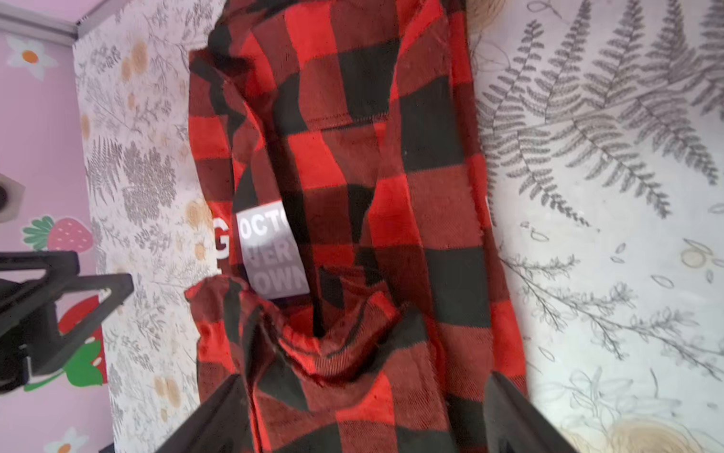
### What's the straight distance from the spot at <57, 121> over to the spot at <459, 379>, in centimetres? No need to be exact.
About 72 centimetres, straight-line.

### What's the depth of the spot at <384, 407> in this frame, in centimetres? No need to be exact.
About 18 centimetres.

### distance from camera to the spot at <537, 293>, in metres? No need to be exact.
0.17 metres.

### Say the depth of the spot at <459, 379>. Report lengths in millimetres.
Around 178 millimetres.

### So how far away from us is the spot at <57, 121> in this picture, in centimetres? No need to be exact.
Maybe 55 centimetres.

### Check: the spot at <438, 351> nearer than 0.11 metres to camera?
no

